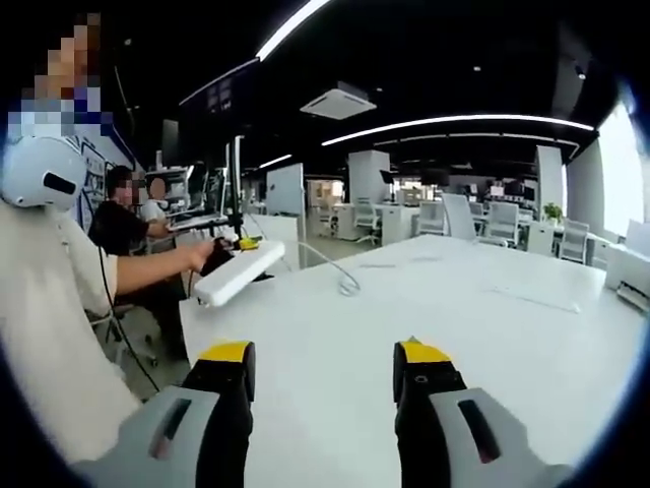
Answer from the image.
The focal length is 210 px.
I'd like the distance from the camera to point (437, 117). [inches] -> It's roughly 125 in from the lens.
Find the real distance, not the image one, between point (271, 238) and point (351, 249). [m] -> Around 2.13 m, point to point.
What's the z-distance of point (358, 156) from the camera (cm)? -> 561 cm, roughly.
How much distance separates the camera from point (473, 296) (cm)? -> I'd estimate 39 cm.
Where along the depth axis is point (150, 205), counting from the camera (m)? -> Estimated at 1.65 m.
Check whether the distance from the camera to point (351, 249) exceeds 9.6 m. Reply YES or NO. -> NO
